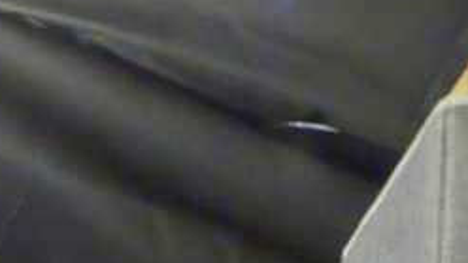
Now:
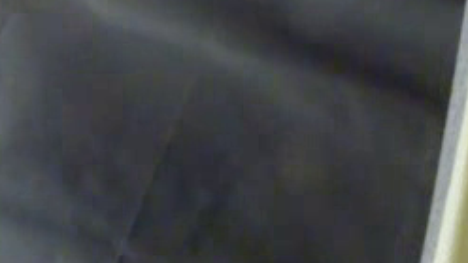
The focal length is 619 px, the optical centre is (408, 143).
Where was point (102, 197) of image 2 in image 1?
out of view
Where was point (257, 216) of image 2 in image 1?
out of view
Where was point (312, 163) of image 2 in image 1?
out of view
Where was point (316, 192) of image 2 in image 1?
out of view
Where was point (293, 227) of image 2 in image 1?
out of view
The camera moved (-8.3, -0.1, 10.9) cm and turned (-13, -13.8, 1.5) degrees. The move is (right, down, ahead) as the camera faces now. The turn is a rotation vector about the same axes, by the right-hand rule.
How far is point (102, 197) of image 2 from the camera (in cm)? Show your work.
Same point in image 1: out of view, so can't triangulate
Depth by eye ≈ 81.0 cm
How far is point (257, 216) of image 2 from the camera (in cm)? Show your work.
Same point in image 1: out of view, so can't triangulate
Depth by eye ≈ 83.0 cm
